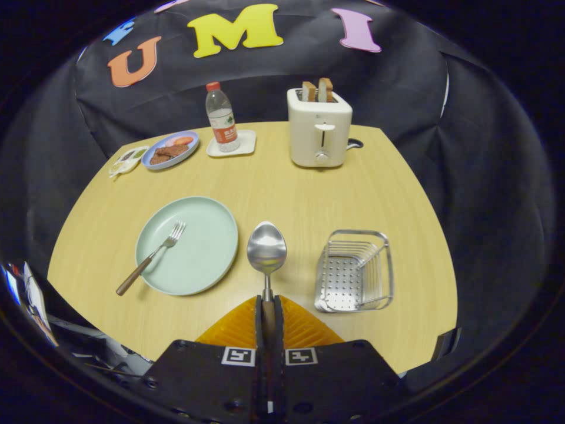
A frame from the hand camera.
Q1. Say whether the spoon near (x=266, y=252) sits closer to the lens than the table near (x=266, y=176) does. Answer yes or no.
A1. yes

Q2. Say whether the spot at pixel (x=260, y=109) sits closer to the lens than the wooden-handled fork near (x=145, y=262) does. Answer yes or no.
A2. no

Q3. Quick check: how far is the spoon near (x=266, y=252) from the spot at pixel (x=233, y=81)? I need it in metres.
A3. 0.726 m

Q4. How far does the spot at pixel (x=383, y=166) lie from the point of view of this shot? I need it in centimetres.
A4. 42.1 cm

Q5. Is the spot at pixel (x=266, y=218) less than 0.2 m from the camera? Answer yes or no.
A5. no

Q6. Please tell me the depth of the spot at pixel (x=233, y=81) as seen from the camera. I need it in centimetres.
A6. 52.6 cm

